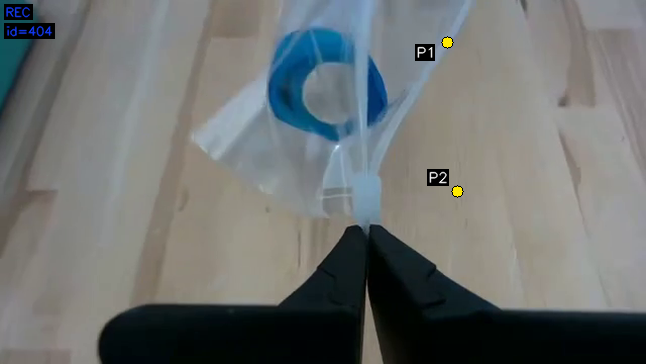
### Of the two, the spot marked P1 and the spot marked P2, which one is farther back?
The spot marked P1

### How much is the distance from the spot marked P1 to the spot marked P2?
About 12.6cm

